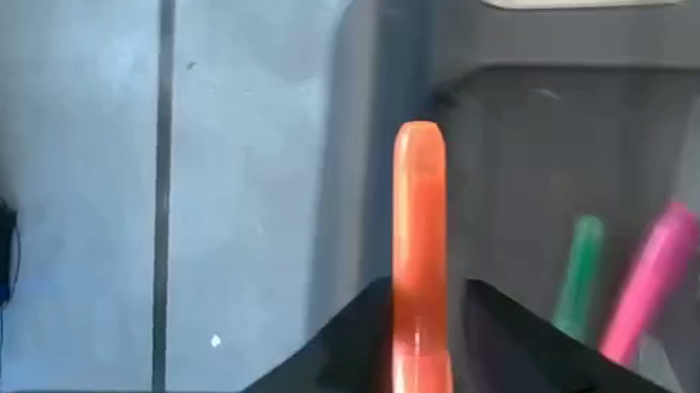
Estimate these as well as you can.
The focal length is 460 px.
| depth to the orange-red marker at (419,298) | 10 centimetres |
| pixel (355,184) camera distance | 19 centimetres |
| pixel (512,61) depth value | 18 centimetres |
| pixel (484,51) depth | 19 centimetres |
